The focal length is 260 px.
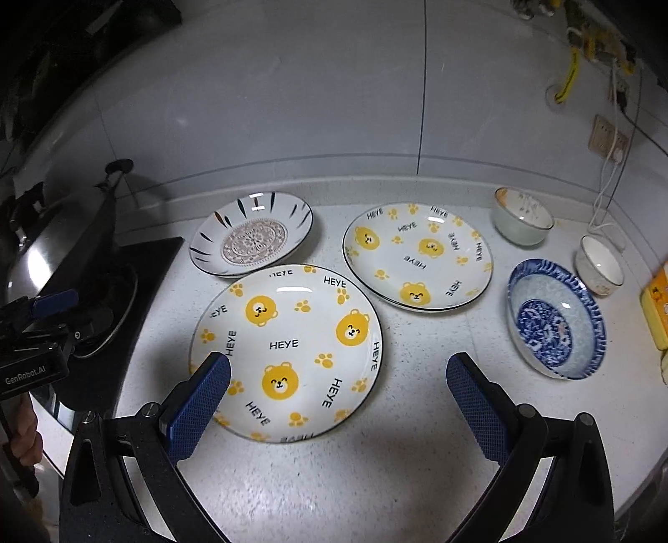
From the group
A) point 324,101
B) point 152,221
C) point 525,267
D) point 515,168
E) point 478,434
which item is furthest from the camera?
point 152,221

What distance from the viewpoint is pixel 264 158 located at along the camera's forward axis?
373mm

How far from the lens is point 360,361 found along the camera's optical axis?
0.229 m

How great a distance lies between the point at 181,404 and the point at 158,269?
1.213ft

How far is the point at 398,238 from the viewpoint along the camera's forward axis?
355mm

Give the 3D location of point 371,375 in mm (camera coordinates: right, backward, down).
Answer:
(28, -213, 85)

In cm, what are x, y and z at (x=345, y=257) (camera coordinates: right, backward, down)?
(0.8, -29.7, -2.4)

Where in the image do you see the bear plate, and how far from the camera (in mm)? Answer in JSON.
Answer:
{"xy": [288, 351], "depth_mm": 246}

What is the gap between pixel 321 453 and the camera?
0.193 metres

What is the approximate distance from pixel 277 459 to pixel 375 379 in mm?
120

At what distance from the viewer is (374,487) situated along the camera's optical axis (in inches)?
6.67

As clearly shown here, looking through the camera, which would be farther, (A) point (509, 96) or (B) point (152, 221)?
(B) point (152, 221)

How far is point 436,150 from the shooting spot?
0.360m

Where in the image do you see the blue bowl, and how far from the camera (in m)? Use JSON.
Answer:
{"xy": [555, 319], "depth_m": 0.240}

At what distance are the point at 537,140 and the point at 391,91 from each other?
0.949 ft

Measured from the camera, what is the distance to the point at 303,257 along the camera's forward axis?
0.346m

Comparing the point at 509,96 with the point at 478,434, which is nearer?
the point at 478,434

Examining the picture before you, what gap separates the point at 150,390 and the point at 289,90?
432 millimetres

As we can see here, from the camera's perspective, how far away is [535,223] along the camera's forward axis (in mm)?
343
